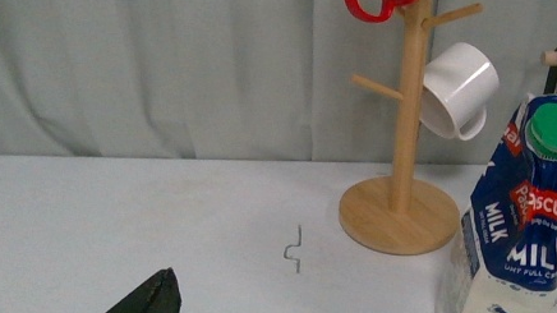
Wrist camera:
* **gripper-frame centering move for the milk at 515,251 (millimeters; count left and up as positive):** (-100, -124)
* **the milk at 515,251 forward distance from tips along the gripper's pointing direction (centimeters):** 15.9
